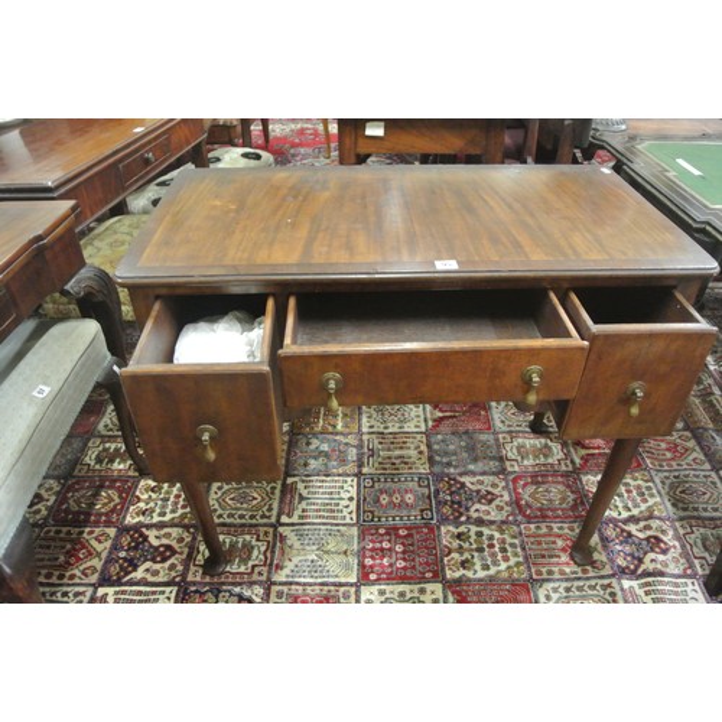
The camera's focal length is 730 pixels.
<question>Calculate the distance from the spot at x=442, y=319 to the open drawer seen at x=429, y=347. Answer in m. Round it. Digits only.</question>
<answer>0.2</answer>
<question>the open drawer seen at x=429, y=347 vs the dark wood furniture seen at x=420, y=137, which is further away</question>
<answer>dark wood furniture</answer>
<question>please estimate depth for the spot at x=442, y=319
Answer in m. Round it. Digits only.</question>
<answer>1.3</answer>
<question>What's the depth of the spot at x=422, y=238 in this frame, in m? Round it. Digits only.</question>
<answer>1.2</answer>
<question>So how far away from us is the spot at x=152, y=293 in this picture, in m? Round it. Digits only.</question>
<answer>1.2</answer>
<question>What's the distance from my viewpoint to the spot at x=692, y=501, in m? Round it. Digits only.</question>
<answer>1.6</answer>
